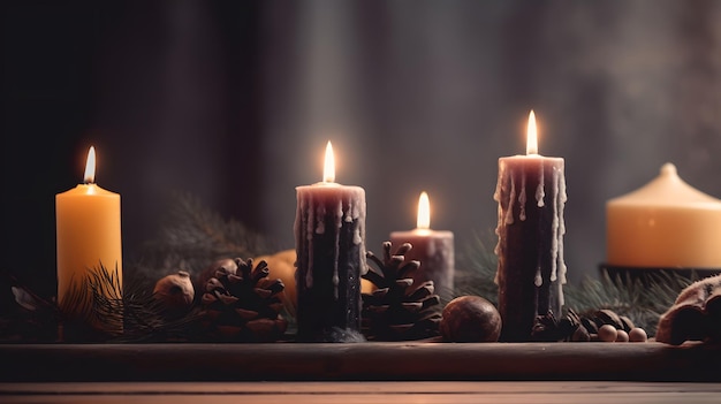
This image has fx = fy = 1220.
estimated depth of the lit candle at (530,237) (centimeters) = 96.4
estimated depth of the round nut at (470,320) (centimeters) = 93.6
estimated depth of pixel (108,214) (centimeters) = 98.0
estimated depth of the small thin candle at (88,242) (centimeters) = 97.4
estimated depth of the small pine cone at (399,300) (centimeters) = 99.4
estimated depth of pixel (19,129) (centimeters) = 147.1
